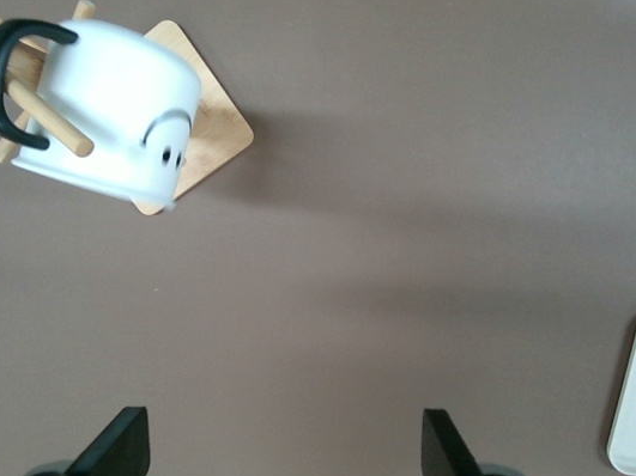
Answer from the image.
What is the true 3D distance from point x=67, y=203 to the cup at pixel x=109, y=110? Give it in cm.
34.5 centimetres
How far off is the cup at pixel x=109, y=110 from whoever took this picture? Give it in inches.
10.1 inches
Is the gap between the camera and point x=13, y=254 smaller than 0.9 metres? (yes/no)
Yes
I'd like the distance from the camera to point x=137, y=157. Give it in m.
0.269 metres
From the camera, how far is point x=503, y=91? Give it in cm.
53.5 centimetres
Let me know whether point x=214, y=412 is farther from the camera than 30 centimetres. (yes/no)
Yes
